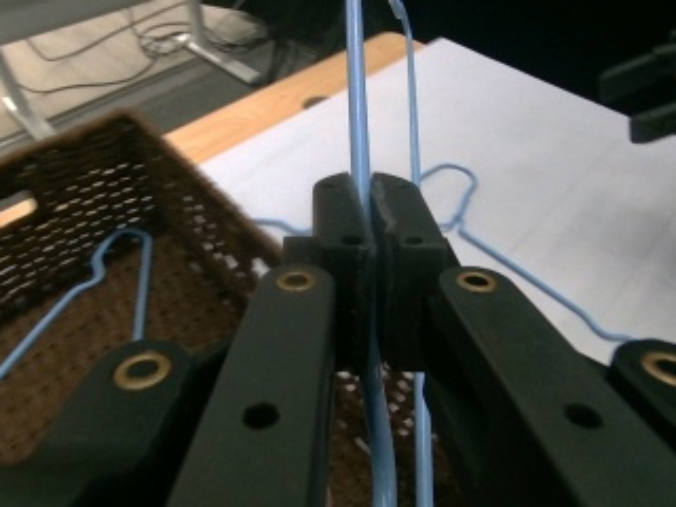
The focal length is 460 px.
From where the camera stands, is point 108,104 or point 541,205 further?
point 108,104

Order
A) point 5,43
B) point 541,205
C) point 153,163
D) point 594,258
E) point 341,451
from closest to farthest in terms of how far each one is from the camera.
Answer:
1. point 341,451
2. point 153,163
3. point 594,258
4. point 541,205
5. point 5,43

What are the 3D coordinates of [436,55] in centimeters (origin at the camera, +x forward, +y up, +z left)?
(66.5, 28.6, -14.2)

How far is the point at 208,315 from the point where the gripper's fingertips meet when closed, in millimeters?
281

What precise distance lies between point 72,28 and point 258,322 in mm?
2552

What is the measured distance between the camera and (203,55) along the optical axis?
6.367 feet

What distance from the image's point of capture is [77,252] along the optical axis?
38.1 centimetres

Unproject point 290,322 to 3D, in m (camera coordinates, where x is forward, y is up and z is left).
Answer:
(0.070, -0.011, 0.007)

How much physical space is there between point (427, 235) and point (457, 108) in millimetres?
538

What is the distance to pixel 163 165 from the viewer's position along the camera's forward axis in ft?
1.122

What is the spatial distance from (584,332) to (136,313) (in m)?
0.359

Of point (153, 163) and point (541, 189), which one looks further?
point (541, 189)

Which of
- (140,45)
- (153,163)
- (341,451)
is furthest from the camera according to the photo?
(140,45)

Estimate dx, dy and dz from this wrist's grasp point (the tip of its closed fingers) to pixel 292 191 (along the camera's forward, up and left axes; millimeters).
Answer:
(358, 59, 49)

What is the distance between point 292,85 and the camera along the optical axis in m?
0.637

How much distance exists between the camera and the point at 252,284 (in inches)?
12.59

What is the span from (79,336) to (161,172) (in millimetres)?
140

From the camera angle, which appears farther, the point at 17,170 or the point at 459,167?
the point at 459,167

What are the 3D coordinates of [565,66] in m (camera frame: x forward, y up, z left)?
(0.763, 0.310, -0.376)

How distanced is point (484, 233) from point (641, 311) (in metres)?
0.145

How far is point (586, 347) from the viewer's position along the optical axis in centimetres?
36.6

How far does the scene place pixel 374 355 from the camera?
0.316 feet

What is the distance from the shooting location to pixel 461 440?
72 millimetres

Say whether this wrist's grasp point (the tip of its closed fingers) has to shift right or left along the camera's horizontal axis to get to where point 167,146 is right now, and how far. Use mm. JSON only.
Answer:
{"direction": "left", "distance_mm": 123}

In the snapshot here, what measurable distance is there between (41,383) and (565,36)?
2.851 ft

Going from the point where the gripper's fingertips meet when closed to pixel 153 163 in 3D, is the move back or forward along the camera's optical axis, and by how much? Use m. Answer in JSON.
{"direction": "forward", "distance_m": 0.246}

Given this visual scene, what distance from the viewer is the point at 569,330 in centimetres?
37.5
